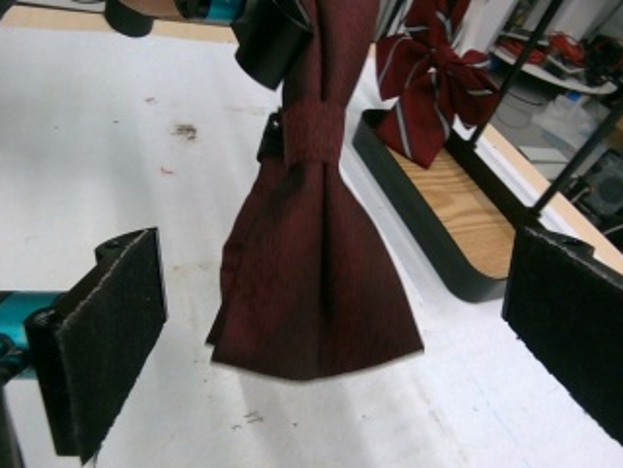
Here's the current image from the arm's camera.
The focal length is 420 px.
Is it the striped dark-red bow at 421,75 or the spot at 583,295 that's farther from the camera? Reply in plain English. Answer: Between the striped dark-red bow at 421,75 and the spot at 583,295, the object deeper in the scene is the striped dark-red bow at 421,75.
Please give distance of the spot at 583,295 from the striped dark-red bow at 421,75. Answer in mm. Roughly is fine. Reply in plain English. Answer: The distance of the spot at 583,295 from the striped dark-red bow at 421,75 is about 349 millimetres.
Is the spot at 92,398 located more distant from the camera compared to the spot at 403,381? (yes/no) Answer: No.
